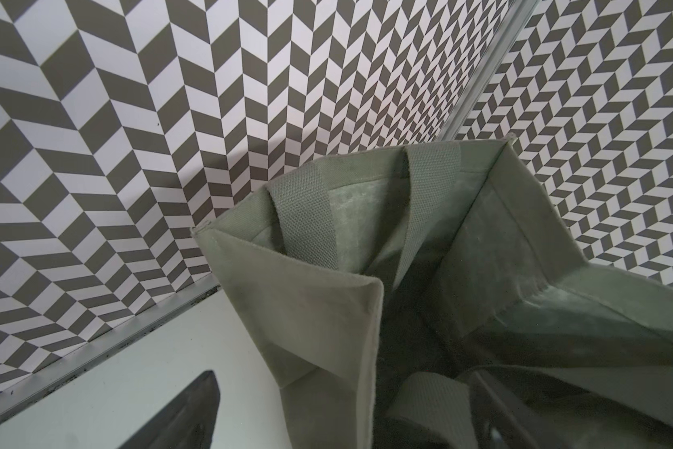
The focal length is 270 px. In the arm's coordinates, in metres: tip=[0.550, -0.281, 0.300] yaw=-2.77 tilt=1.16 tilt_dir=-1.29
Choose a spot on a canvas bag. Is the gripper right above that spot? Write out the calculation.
Canvas bag: pixel (429, 229)
Where the gripper would land: (278, 430)
Error right in the image ≈ 0.118 m
Error up in the image ≈ 0.140 m
Image right, in the arm's axes = (cos(yaw), sin(yaw)) = (cos(-2.77), sin(-2.77)) = (-0.932, -0.363)
Image up, in the arm's axes = (-sin(yaw), cos(yaw)) = (0.363, -0.932)
Move = error right × image right + error up × image up = 0.118 × (-0.932, -0.363) + 0.140 × (0.363, -0.932) = (-0.059, -0.173) m
New position = tip + move = (0.550, -0.281) + (-0.059, -0.173) = (0.491, -0.454) m
Length of the move = √((-0.059)² + (-0.173)²) = 0.183 m
Lined up (within 0.02 m)? 0.183 ≥ 0.02, so no
